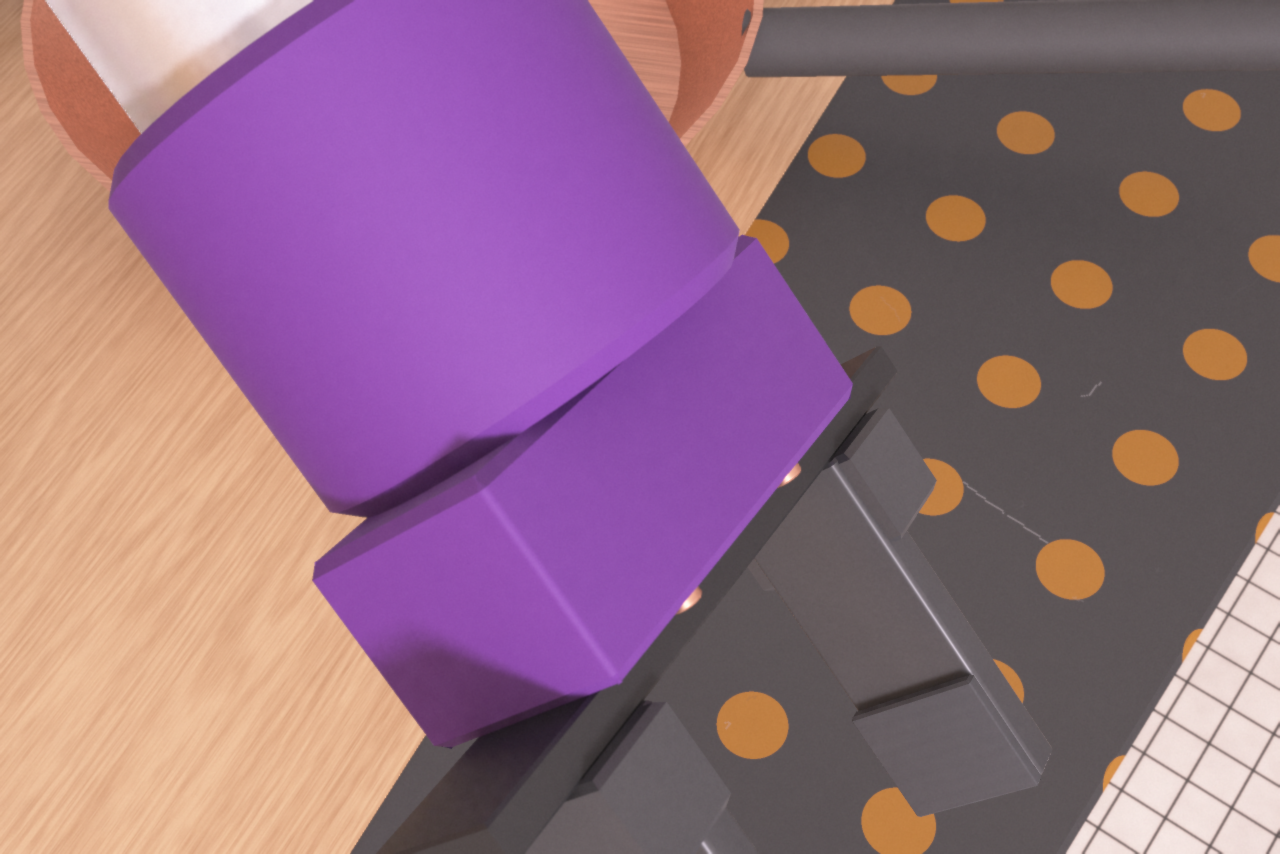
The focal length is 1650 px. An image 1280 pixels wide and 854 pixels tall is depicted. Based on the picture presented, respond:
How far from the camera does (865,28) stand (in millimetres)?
514

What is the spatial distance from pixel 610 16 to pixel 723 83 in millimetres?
90

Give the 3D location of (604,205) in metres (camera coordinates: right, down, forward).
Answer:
(-0.004, -0.027, 0.201)

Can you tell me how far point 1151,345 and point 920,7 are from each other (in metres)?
0.127

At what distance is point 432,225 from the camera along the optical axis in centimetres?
19.3

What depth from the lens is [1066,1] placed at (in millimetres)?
504

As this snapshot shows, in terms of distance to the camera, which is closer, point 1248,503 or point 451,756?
point 451,756

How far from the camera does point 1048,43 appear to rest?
1.642 feet

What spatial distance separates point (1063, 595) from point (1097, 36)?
16.9cm

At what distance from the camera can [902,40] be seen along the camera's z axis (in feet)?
1.678

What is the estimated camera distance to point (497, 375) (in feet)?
0.644

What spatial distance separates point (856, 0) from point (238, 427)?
26.7 centimetres

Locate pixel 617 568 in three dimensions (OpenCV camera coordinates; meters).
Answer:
(-0.003, 0.017, 0.201)

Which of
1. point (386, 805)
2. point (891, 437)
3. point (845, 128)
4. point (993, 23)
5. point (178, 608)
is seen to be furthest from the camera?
point (845, 128)

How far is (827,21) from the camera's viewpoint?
518 mm

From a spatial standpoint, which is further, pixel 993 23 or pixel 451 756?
pixel 993 23

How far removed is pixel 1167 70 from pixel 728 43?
0.137m

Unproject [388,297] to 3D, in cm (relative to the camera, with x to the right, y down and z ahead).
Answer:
(-3.0, -1.5, 19.5)

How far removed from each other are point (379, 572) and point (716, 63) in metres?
0.363

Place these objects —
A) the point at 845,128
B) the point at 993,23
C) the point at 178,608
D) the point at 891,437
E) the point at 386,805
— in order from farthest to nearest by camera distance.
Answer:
1. the point at 845,128
2. the point at 993,23
3. the point at 178,608
4. the point at 386,805
5. the point at 891,437

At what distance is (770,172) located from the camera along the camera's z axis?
0.549 meters

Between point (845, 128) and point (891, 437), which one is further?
point (845, 128)

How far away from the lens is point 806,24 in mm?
519
